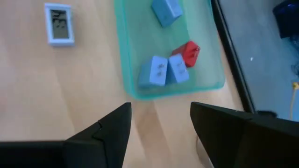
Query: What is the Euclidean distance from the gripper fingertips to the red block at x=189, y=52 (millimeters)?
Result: 190 mm
